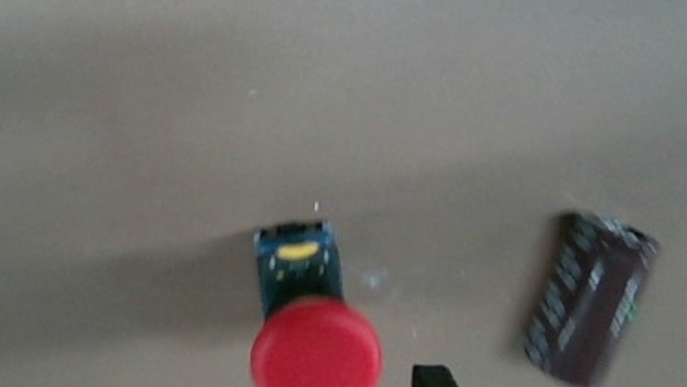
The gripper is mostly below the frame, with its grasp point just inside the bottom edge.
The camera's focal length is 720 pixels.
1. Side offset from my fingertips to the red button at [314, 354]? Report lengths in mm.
Probably 30 mm right.
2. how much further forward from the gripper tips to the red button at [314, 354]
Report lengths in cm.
4.6 cm more.
